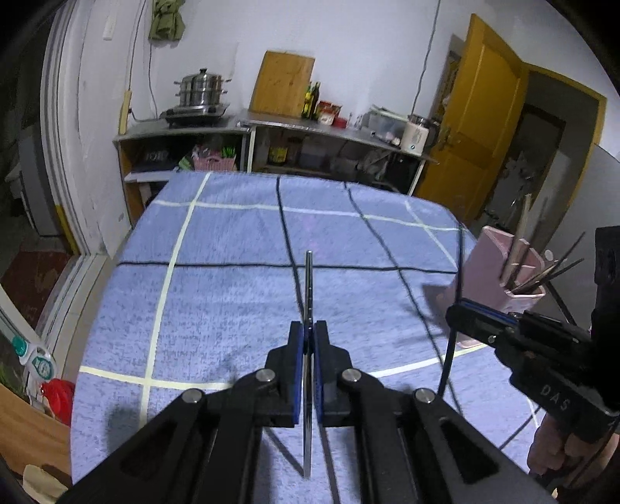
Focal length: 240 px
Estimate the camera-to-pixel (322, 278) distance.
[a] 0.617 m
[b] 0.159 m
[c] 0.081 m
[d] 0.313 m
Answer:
d
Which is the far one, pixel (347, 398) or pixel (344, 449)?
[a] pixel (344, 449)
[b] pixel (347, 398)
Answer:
a
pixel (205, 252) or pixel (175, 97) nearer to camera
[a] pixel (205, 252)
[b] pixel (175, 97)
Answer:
a
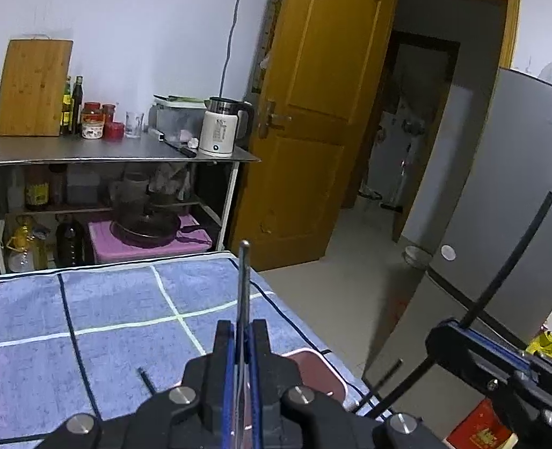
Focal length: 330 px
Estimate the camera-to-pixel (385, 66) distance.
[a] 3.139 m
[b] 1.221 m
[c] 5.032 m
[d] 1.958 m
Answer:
a
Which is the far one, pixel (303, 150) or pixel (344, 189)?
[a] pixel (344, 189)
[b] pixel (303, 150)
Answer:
a
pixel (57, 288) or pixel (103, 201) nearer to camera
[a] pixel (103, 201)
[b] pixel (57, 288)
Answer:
b
